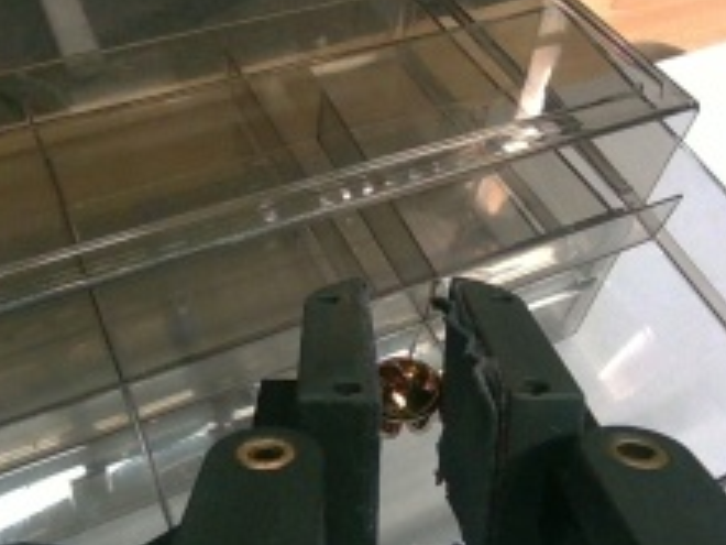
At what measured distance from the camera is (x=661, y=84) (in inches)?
7.24

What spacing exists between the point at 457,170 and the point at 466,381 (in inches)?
3.05

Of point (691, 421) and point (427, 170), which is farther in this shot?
point (691, 421)

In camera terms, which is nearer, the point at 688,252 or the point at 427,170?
the point at 427,170

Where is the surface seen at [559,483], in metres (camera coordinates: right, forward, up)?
(0.021, 0.076, -0.023)

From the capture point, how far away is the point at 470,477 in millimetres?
86

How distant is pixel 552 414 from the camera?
0.254ft

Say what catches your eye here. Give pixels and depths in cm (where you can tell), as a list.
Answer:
- small copper-coloured round knob (404,394): 10.7 cm
- box (136,183)

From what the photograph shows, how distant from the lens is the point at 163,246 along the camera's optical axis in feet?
0.46

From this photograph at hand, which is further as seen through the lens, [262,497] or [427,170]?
[427,170]

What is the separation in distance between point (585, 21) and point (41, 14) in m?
0.16

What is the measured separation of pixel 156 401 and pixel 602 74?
142mm

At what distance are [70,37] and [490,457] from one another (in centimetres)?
19.8

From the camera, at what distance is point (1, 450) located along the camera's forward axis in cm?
14.3

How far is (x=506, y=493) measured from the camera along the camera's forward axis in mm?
79

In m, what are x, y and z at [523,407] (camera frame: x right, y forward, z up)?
(0.017, 0.077, -0.015)

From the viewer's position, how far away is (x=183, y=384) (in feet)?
0.48

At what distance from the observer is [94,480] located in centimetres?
19.2
